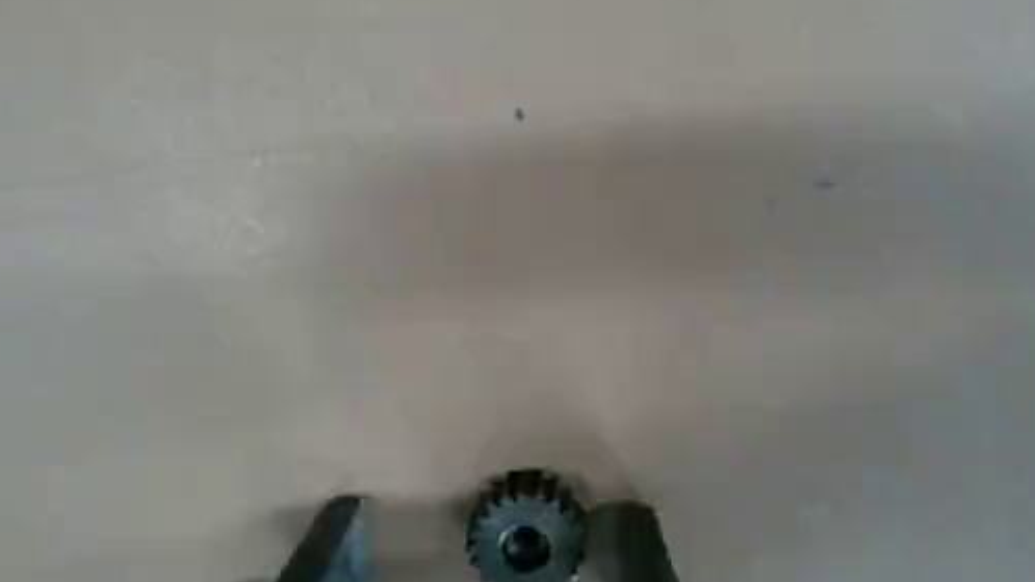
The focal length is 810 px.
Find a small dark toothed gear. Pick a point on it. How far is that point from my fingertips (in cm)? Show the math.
Where the fingertips would meet: pixel (490, 539), depth: about 15.6 cm
Small dark toothed gear: pixel (526, 520), depth: about 14.5 cm
Forward = object depth - fingertip depth = 14.5 - 15.6 = -1.1 cm
Right of the fingertips: about 0.7 cm
Down from the fingertips: about -0.7 cm
Straight-line distance = sqrt(forward^2 + right^2 + down^2) = sqrt((-1.1)^2 + 0.7^2 + (-0.7)^2) = 1.5 cm
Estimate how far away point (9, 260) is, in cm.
15.1
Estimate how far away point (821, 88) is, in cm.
14.5
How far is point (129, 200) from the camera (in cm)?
15.0
